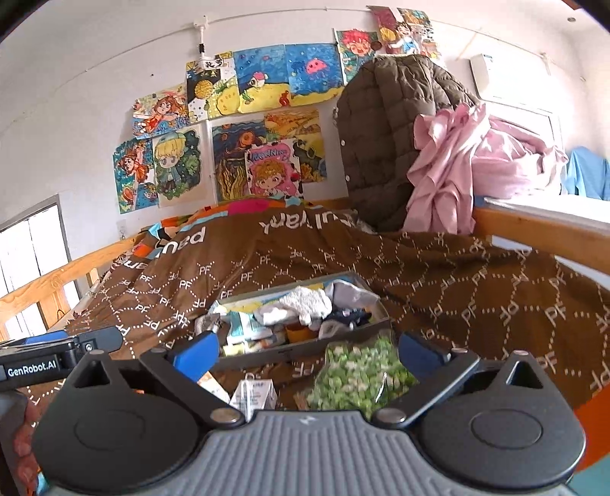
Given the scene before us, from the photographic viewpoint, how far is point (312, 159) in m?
1.277

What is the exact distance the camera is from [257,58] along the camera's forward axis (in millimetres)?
1115

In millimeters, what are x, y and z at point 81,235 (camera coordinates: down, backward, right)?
(-172, -1250, -1329)

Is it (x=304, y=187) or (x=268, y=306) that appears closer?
(x=268, y=306)

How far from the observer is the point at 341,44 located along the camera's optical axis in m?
1.128

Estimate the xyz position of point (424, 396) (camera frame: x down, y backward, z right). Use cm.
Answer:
(3.3, -6.2, 2.9)

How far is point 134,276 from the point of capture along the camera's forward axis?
2.606 ft

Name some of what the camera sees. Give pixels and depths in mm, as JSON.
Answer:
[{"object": "green bag", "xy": [358, 374], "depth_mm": 343}]

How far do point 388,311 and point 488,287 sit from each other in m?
0.207

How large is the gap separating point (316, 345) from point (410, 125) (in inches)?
27.10

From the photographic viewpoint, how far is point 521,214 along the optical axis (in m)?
0.423

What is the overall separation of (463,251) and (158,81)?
154.3cm

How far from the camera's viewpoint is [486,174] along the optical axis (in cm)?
53.4

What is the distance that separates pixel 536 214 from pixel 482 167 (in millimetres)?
198

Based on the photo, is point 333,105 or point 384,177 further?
point 333,105

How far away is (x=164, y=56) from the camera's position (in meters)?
1.045

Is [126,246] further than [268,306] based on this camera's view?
Yes

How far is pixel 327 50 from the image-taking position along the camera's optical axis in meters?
1.131
